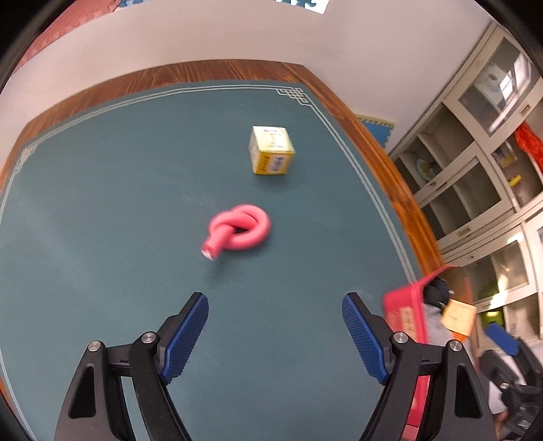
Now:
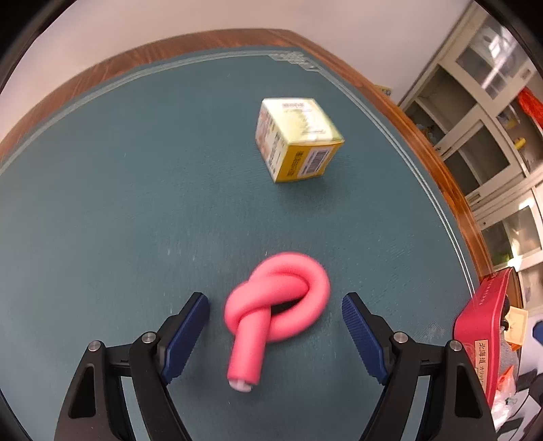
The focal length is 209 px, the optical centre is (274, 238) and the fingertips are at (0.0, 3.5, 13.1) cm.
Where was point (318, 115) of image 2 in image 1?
[283, 137]
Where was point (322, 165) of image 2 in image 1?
[284, 167]
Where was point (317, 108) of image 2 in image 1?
[284, 133]
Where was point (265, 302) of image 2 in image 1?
[229, 222]
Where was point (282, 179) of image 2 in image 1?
[259, 172]
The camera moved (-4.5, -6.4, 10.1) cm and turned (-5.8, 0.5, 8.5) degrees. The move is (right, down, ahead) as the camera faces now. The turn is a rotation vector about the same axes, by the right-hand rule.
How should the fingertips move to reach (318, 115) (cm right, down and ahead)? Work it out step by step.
In image 1: (283, 137)
Lens distortion: too large to triangulate
Depth by eye: about 13.7 cm
Right of the camera: about 3.4 cm
Down from the camera: about -9.4 cm
Offset = (right, down, depth) - fingertips = (3.4, -9.4, 13.7) - (0.0, 3.5, 13.1) = (3.4, -12.9, 0.6) cm
Between the fingers? no
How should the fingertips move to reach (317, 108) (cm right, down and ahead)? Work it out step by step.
In image 1: (284, 133)
Lens distortion: too large to triangulate
Depth by eye: about 14.0 cm
Right of the camera: about 3.4 cm
Down from the camera: about -10.2 cm
Offset = (right, down, depth) - fingertips = (3.4, -10.2, 14.0) - (0.0, 3.5, 13.1) = (3.4, -13.7, 0.9) cm
Between the fingers? no
